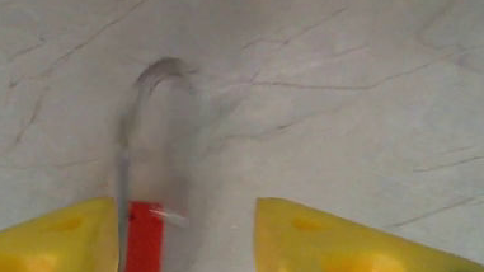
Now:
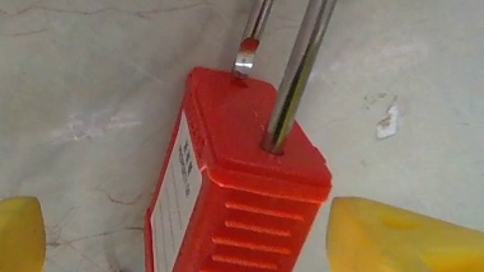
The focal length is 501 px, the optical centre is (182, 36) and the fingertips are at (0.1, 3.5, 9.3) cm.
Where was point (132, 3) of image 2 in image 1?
[52, 160]
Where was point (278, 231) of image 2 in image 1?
out of view
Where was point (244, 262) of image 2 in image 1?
out of view
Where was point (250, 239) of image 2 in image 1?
out of view
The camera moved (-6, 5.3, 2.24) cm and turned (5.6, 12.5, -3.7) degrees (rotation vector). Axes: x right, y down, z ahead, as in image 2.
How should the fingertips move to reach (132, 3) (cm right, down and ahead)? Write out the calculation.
Same point in image 1: (52, 160)
Lens distortion: small
Without the rotation = (52, 160) rotated by (-5.6, -12.5, 3.7) degrees = (-91, 214)
Parallax in x = -91 − 132 = -223 px
Pixels from centre = -91 − 182 = -273 px
Depth = (focal length × move right − pixels from centre × move ahead) / parallax = (501 × (-6) − (-273) × 2.24) / (-223) = (-3006 − (-611.52)) / (-223) = -2394.48 / (-223) = 10.7 cm
Right of the camera = (x − centre x) × depth / focal length = (132 − 182) × 10.7 / 501 = -1.1 cm
Down from the camera = (y − centre y) × depth / focal length = (3 − 36) × 10.7 / 501 = -0.7 cm
From the fingertips = (right, down, depth) − fingertips = (-1.1, -0.7, 10.7) − (0.1, 3.5, 9.3) = (-1.2, -4.2, 1.4) cm
Between the fingers? no
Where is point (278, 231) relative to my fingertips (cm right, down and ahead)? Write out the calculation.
Same point in image 1: out of view, so can't triangulate
Depth ≈ 8.2 cm
Right of the camera = (x − centre x) × depth / focal length = (278 − 182) × 8.2 / 501 = 1.6 cm
Down from the camera = (y − centre y) × depth / focal length = (231 − 36) × 8.2 / 501 = 3.2 cm
From the fingertips = (right, down, depth) − fingertips = (1.6, 3.2, 8.2) − (0.1, 3.5, 9.3) = (1.5, -0.3, -1.1) cm
Between the fingers? yes
